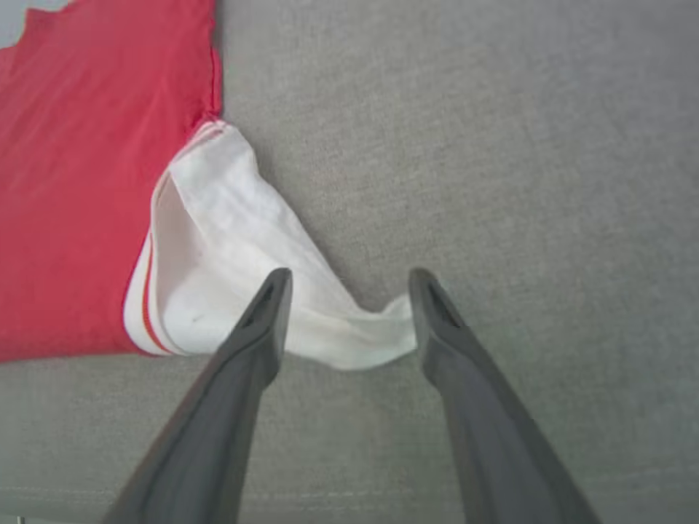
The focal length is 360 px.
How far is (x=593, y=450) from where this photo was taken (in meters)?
0.114

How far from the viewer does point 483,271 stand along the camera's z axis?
0.424ft

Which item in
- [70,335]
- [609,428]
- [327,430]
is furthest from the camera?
[70,335]

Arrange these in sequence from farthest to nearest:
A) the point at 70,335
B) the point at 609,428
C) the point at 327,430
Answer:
the point at 70,335 → the point at 327,430 → the point at 609,428

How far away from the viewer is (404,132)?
0.152 m

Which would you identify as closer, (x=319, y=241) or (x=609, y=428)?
(x=609, y=428)

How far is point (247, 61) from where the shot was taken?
0.190 metres

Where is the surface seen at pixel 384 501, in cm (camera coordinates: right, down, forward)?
(1.3, 9.0, 13.2)

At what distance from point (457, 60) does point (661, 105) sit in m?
0.078

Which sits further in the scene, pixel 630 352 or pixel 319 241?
pixel 319 241

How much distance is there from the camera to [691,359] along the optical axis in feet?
0.359

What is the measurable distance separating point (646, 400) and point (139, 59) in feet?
1.042

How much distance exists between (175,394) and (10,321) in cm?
13.0

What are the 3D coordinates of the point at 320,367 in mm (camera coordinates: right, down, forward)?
(-12, 44, 148)

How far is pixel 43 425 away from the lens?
0.629ft

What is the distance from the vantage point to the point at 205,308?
15.6 centimetres

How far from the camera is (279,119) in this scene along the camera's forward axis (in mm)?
174

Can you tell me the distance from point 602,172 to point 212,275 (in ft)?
0.528

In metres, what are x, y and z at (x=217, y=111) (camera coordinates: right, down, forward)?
(-0.073, -0.083, 0.192)

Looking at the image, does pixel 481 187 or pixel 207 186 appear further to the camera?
pixel 207 186

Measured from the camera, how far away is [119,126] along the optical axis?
0.219 m

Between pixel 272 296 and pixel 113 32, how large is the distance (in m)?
0.271

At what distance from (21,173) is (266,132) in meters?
0.205
